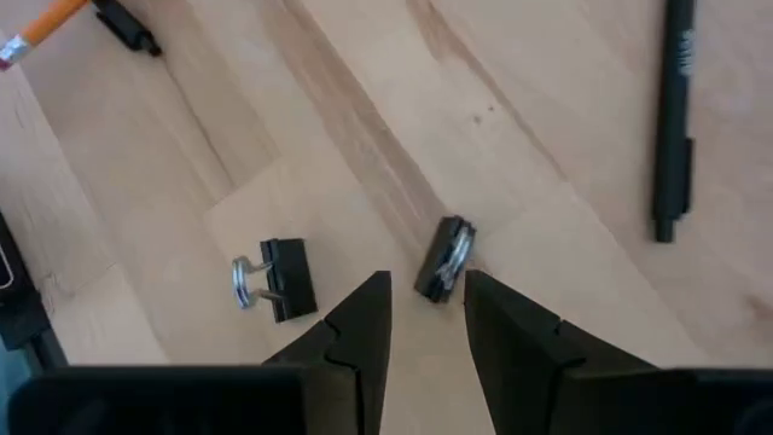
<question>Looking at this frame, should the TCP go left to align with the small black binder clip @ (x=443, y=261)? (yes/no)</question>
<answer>no</answer>
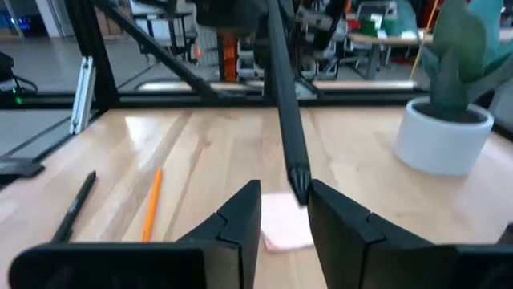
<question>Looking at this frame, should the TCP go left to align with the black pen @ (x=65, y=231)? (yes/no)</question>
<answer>yes</answer>
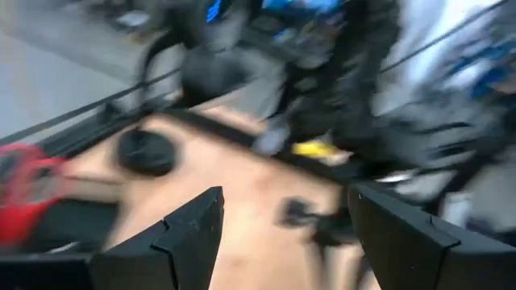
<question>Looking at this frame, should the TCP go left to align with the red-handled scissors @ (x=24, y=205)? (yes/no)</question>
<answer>yes</answer>
